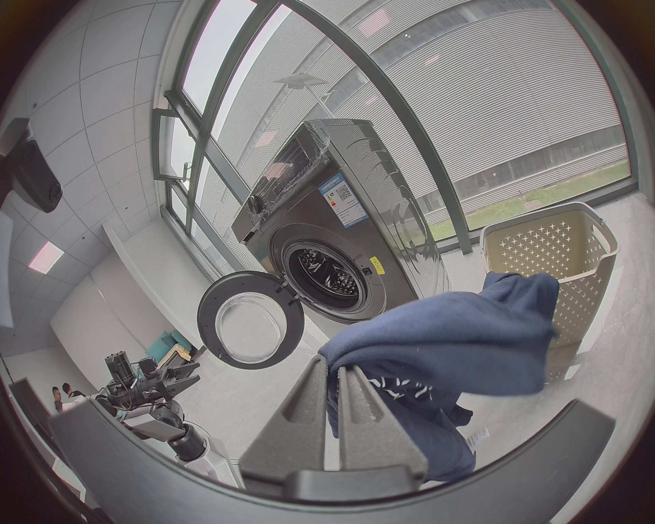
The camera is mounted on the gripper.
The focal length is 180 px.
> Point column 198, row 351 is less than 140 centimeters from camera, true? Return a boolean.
False
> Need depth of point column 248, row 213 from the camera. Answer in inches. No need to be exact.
22
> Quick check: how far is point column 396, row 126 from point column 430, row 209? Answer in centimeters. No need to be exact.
51
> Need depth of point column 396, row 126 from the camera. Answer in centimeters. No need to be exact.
73
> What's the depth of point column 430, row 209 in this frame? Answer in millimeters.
945
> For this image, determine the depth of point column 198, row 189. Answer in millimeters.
2104
